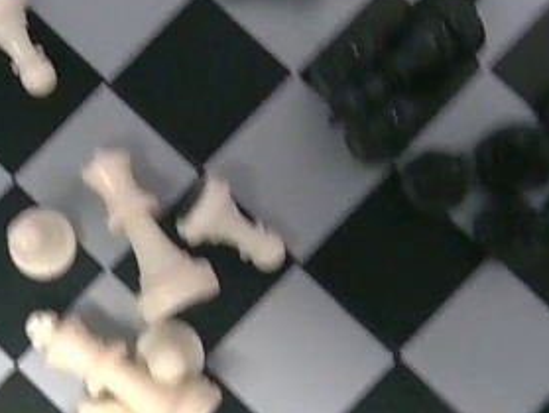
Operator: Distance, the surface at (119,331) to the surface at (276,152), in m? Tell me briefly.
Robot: The distance separating the surface at (119,331) and the surface at (276,152) is roughly 0.056 m.
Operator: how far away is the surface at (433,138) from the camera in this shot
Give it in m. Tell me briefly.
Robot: The surface at (433,138) lies at roughly 0.191 m from the camera.
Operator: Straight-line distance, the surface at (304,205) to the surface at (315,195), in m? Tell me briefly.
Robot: Between the surface at (304,205) and the surface at (315,195), the distance is 0.004 m.
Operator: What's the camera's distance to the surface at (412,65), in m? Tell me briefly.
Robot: The estimated depth of the surface at (412,65) from the camera is 0.178 m.
